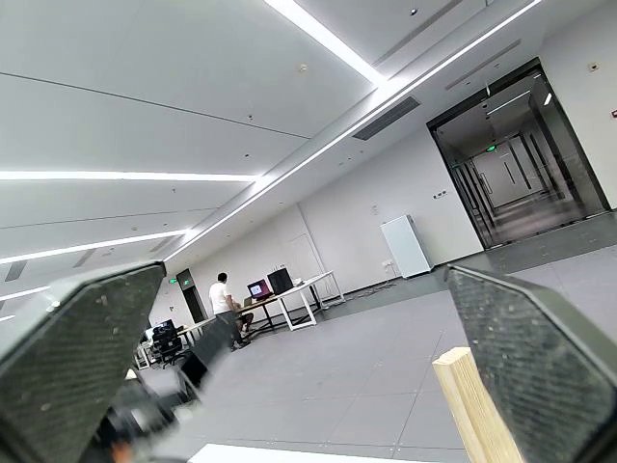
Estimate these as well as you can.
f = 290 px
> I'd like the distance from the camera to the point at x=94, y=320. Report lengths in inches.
2.5
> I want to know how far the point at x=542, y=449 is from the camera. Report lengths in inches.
2.2
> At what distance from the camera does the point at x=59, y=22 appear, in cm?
147.5
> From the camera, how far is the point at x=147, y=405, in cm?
18.1
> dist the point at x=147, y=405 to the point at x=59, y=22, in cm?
216.9
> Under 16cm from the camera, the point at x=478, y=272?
Yes
